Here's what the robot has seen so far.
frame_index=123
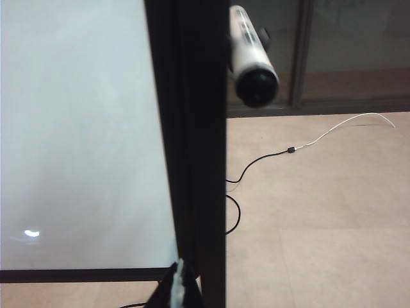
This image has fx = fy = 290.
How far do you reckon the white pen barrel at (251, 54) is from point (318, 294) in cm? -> ~99.1 centimetres
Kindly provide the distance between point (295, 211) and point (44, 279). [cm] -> ~108.9 centimetres
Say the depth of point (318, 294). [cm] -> ~91.7 centimetres
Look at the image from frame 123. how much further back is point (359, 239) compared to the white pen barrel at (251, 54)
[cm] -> ~97.1 centimetres
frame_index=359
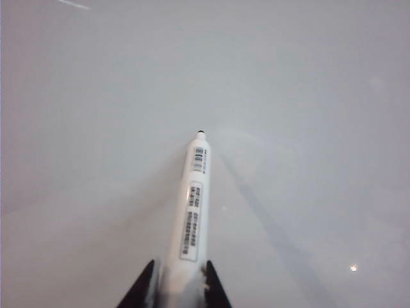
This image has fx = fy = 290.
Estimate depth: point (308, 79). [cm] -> ~18.1 centimetres
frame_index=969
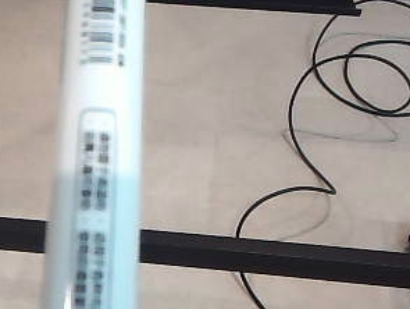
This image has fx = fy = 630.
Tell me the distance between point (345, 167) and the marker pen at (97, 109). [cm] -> ~116.6 centimetres
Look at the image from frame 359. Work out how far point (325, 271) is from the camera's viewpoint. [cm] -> ~18.7 centimetres
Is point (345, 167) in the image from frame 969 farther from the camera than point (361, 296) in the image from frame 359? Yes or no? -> yes
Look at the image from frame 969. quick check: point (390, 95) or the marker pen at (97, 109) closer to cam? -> the marker pen at (97, 109)
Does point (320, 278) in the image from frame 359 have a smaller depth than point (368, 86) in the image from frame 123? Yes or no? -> yes
